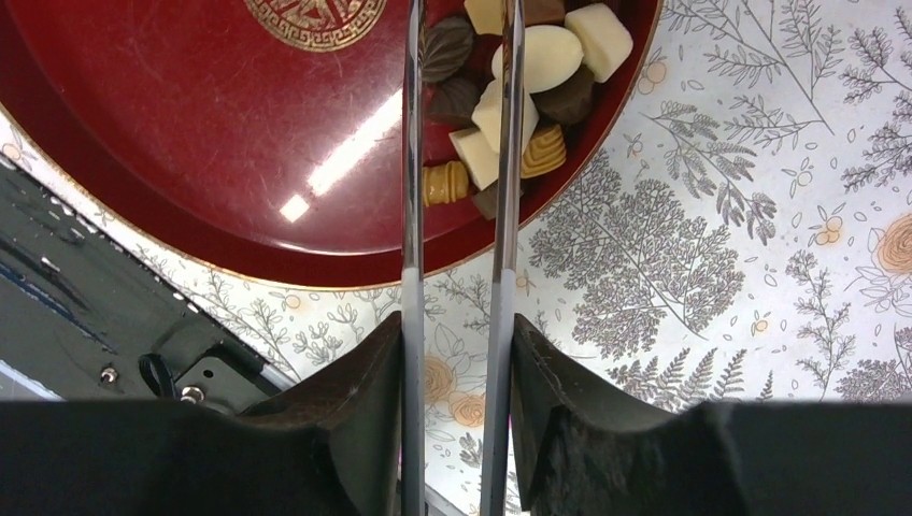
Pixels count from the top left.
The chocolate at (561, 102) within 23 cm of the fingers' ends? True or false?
true
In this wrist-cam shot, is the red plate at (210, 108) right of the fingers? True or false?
false
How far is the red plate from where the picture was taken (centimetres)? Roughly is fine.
By my estimate, the red plate is 23 cm from the camera.
